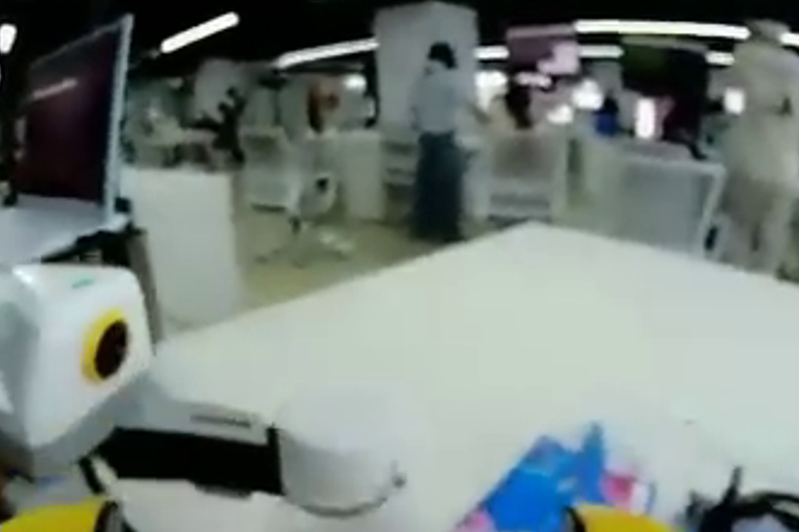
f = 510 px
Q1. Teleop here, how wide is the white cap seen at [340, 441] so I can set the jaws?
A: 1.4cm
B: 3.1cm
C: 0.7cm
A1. B: 3.1cm

